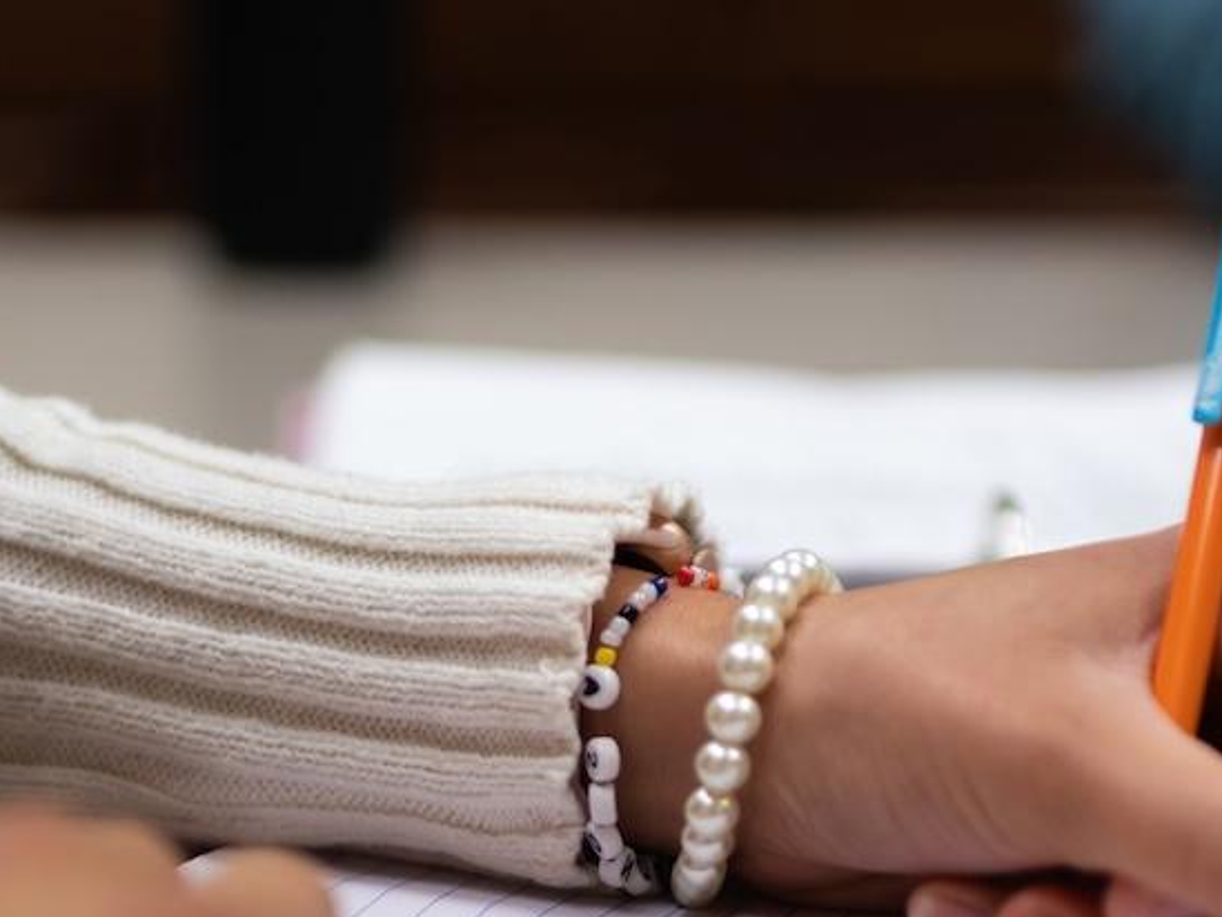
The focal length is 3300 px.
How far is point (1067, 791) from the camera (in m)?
0.483
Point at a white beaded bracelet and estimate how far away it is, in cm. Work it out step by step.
Location: (740, 717)
Edge pixels: (682, 900), (791, 553)
Apparent span = √((791 - 682)² + (900 - 553)²) = 364 px
True span ≈ 5.8 cm
Distance = focal length · true span / apparent span = 3300 · 5.8 / 364 = 52.6 cm
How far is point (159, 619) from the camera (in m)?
0.559
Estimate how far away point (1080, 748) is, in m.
0.483
